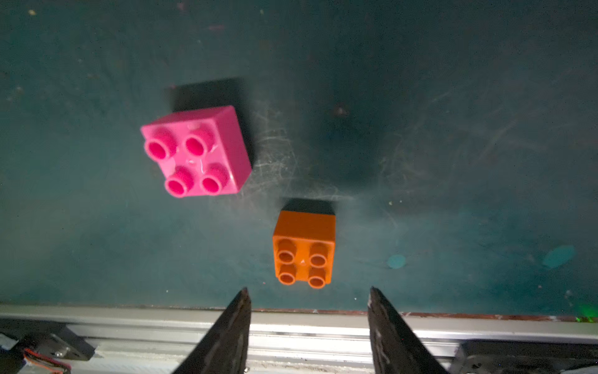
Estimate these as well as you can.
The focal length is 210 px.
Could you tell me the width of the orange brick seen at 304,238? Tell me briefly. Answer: 3.1cm, roughly.
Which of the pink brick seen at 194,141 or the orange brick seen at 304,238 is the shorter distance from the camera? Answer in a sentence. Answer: The pink brick is the nearer one.
